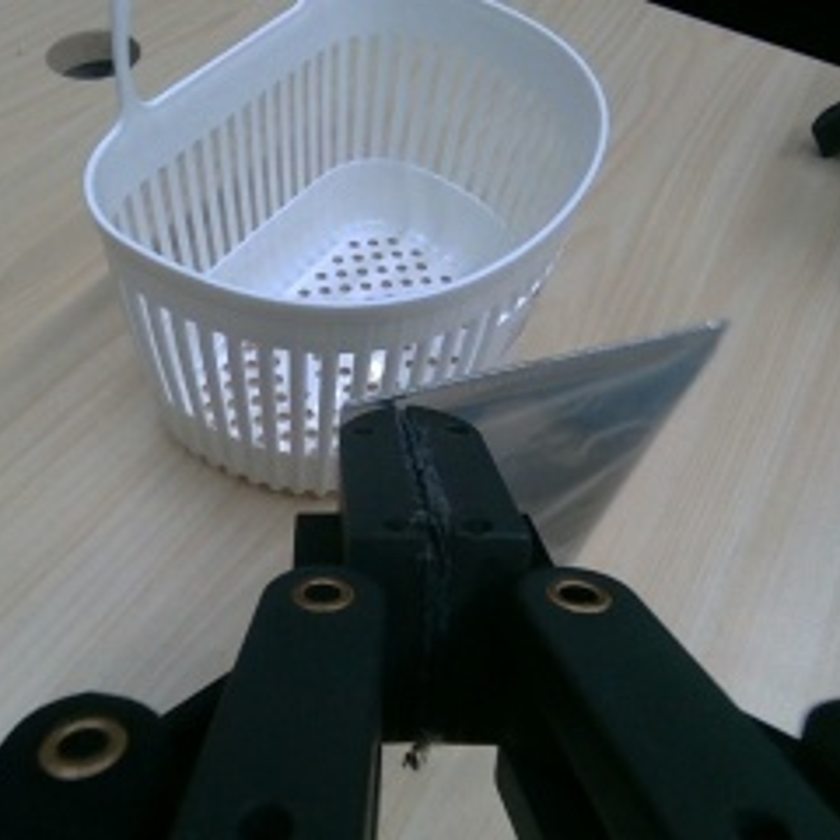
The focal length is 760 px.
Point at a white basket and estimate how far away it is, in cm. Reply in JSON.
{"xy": [337, 187], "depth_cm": 31.3}
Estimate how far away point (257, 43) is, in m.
0.23
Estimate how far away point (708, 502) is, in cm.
26.4
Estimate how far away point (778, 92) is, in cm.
41.5
